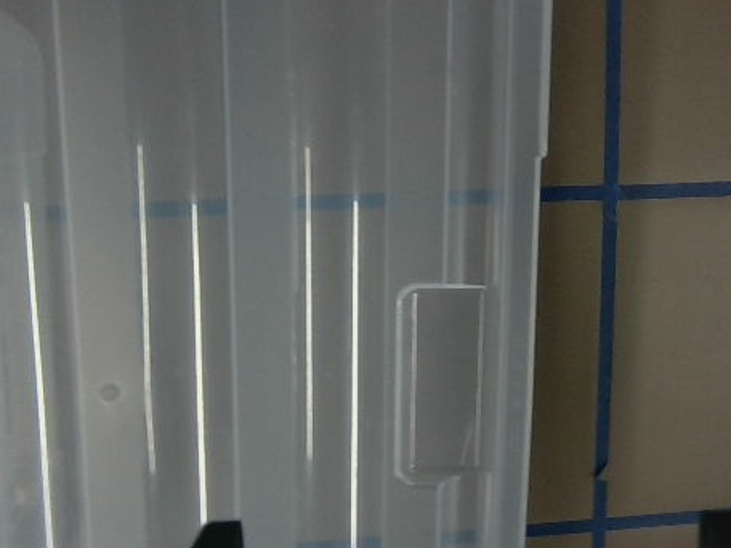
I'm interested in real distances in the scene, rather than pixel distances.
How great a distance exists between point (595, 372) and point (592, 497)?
3.67 inches

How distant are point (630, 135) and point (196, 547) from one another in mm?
422

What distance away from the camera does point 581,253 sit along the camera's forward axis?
492 mm

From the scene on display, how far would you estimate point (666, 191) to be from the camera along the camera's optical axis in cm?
48.6

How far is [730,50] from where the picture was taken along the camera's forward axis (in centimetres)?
47.0

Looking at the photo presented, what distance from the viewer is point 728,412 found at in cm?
51.8

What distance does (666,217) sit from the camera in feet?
1.61

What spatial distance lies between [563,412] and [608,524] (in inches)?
3.70

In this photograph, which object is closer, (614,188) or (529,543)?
(614,188)

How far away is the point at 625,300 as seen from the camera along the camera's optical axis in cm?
49.9

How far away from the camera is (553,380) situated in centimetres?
50.8

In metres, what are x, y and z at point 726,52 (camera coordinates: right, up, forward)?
(0.235, 0.145, 0.470)

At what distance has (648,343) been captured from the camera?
1.659 feet

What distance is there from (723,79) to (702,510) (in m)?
0.31

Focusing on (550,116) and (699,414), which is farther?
(699,414)

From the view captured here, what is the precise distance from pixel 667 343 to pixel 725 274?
0.202ft

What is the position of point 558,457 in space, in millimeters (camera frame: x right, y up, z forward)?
(136, -129, 519)

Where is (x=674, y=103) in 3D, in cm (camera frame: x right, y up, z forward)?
(20.2, 11.2, 47.5)

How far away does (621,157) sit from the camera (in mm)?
481

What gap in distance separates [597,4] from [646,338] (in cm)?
22.5
